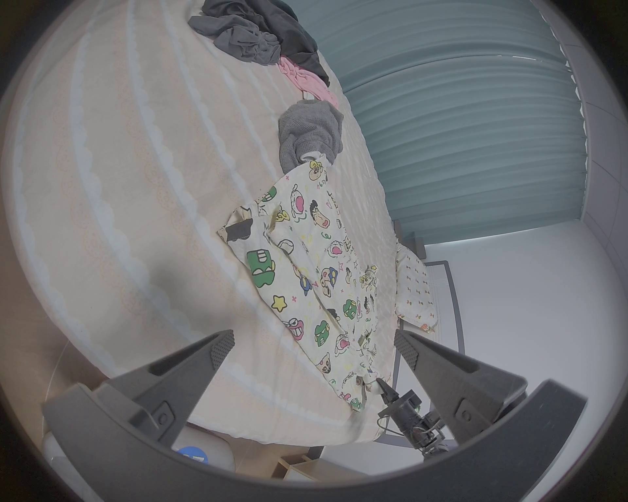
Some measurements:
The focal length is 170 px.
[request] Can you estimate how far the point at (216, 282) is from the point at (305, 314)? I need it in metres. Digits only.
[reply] 0.140
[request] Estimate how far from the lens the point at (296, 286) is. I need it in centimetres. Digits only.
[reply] 23.3
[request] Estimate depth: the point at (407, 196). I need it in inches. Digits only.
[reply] 58.4
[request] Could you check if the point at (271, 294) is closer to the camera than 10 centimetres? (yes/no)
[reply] no
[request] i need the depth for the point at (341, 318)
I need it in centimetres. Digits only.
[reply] 36.7
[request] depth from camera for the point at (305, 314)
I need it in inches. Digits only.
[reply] 9.8
